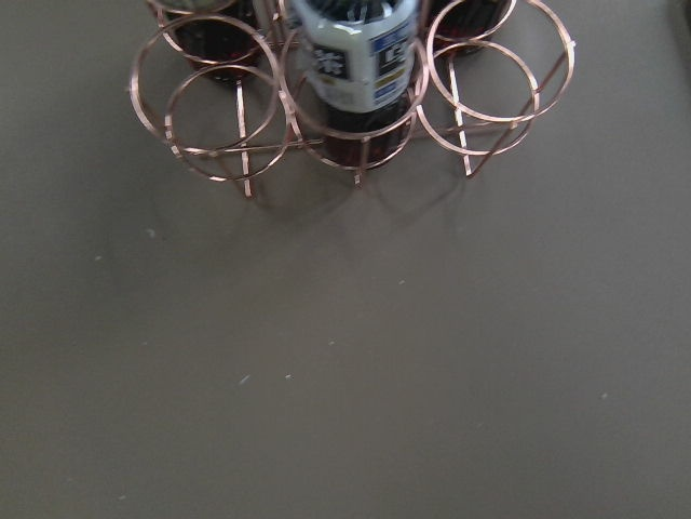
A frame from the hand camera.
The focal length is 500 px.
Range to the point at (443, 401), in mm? I'd estimate 389mm.
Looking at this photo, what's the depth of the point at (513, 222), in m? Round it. Approximately 0.40m.
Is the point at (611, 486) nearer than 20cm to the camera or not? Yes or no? No
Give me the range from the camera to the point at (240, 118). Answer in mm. Depth: 421mm.
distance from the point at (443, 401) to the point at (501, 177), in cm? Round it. Estimated: 18cm.
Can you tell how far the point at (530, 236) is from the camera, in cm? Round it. About 40cm.
